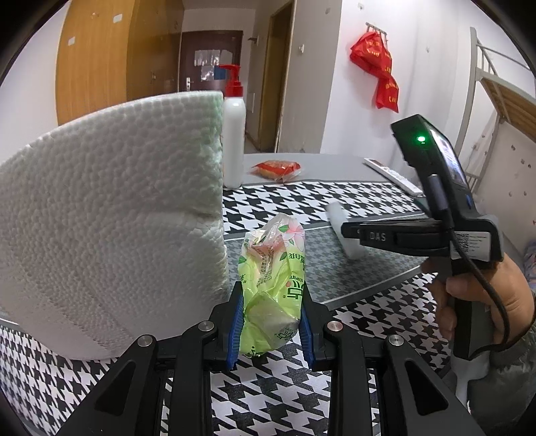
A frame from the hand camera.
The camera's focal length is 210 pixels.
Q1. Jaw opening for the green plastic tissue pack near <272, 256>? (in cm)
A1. about 3.4 cm

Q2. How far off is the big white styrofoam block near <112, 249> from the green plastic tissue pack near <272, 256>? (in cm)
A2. about 8.2 cm

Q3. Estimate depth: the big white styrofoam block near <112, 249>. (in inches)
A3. about 2.4 in

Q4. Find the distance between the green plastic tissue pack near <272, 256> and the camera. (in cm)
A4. about 11.6 cm

